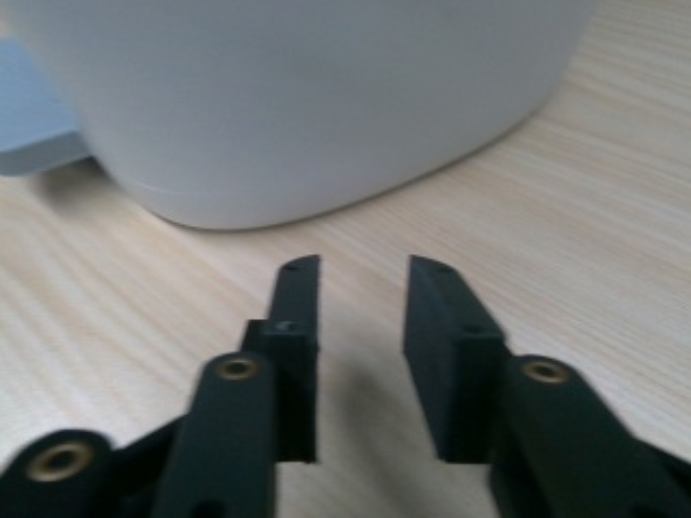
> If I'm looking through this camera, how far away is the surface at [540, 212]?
I'd say 15.1 cm.
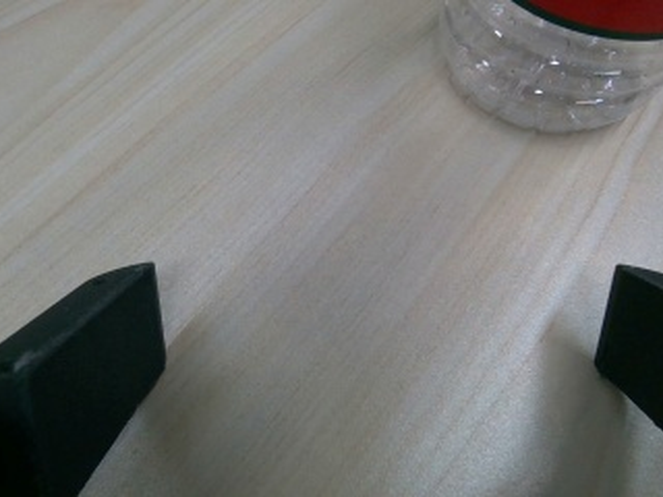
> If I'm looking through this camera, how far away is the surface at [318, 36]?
I'd say 14.3 cm.
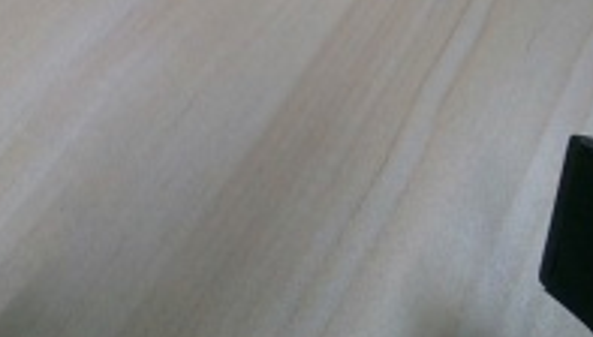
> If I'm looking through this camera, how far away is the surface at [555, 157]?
I'd say 13.5 cm.
